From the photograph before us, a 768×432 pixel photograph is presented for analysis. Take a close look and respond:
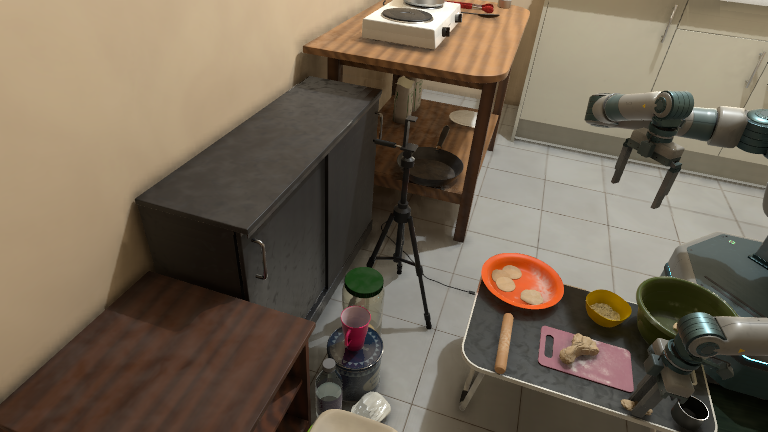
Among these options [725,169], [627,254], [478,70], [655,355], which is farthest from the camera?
[725,169]

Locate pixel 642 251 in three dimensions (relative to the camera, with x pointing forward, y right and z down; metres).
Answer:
(2.060, 1.105, 0.152)

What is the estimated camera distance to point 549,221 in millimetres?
2196

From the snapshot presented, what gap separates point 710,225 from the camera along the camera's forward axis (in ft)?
7.412

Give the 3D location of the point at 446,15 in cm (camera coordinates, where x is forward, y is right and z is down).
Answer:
(179.1, 23.2, -74.5)

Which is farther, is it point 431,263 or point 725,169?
point 725,169

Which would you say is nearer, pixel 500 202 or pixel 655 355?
pixel 655 355

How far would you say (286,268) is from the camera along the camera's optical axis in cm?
131.6

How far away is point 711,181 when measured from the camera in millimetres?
2611

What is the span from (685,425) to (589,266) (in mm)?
914

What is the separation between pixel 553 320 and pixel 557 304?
0.070 m

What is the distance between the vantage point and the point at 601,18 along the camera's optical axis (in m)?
2.351

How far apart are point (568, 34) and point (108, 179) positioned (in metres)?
2.246

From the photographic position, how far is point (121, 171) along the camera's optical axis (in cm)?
101.8

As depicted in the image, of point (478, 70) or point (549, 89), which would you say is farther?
point (549, 89)

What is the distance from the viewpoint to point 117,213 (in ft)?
3.397

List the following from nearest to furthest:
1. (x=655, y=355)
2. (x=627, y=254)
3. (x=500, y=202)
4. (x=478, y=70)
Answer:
(x=655, y=355), (x=478, y=70), (x=627, y=254), (x=500, y=202)

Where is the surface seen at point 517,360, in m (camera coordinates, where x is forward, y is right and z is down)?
(1.223, 0.339, 0.367)

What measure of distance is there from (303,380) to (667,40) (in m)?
2.295

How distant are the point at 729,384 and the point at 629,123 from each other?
848 millimetres

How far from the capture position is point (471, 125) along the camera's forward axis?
2.444m

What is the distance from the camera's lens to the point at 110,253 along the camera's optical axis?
3.424ft

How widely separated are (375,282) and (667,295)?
834 mm
